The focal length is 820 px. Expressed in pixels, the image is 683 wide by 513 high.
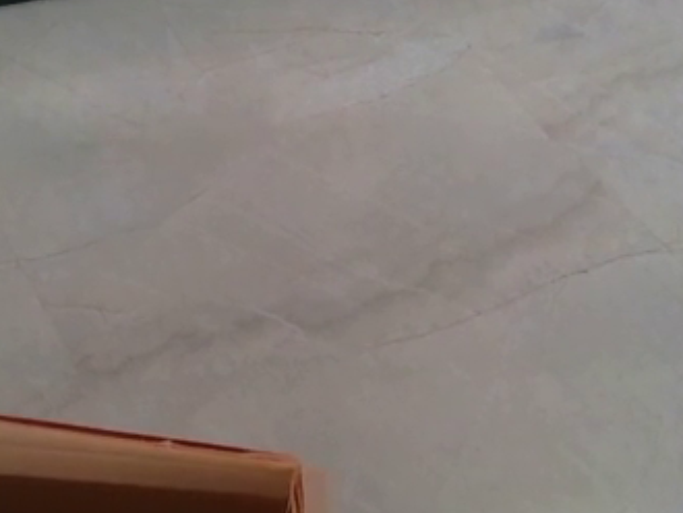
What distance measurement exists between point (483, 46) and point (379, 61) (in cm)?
3.2

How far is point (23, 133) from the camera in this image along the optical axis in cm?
25.8

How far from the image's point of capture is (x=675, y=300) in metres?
0.216

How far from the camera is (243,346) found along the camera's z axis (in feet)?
0.730

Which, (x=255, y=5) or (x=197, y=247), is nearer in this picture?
(x=197, y=247)

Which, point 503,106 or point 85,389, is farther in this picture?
point 503,106

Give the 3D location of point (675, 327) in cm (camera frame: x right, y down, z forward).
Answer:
(8.6, 1.9, 21.4)

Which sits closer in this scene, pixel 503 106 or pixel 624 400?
pixel 624 400

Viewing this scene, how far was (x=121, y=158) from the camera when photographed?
251 mm

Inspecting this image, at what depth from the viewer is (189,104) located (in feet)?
0.841

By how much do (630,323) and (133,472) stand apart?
0.481ft

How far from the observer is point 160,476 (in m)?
0.113

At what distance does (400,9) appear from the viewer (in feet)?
0.861

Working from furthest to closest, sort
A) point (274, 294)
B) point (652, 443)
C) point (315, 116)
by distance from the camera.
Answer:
point (315, 116) → point (274, 294) → point (652, 443)

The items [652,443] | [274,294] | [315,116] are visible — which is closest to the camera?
[652,443]

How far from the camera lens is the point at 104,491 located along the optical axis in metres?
0.117

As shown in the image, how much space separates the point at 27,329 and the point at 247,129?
8.9 cm

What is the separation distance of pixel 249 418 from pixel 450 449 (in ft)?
0.174

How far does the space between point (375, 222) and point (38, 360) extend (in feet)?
0.342

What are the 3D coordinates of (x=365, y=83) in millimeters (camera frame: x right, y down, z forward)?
(7, -53, 253)

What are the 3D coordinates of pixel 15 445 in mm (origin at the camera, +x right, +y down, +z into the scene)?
(-46, 27, 112)

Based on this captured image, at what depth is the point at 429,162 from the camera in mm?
240

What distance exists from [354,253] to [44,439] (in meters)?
0.130
